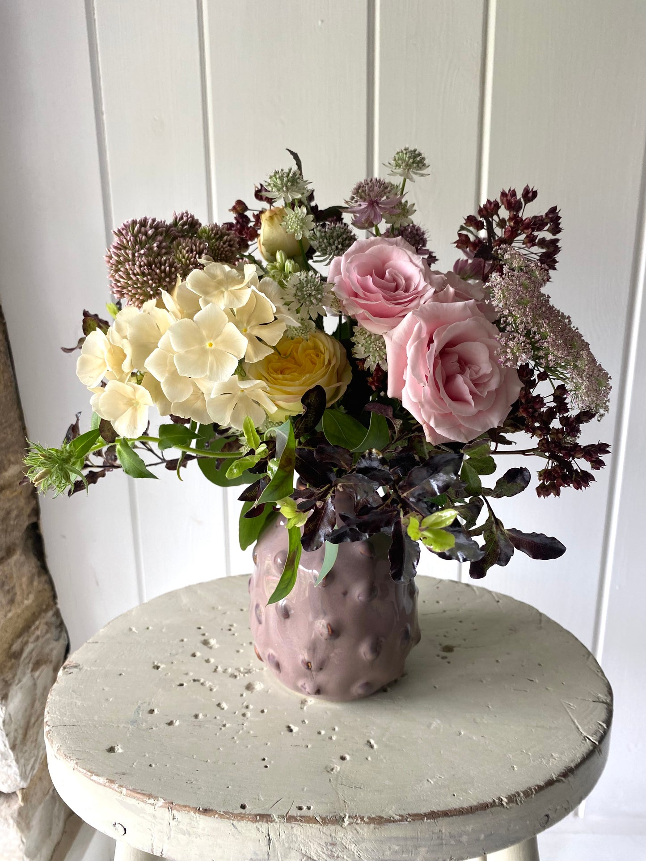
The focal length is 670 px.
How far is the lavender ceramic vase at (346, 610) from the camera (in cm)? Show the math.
Opposite edges: (278, 514), (398, 678)
Physical span ≈ 18.3 cm
Span in pixels = √((398 − 278)² + (678 − 514)²) = 203 px
Depth = focal length × physical span ÷ span in pixels = 670 × 18.3 ÷ 203 = 60.4 cm
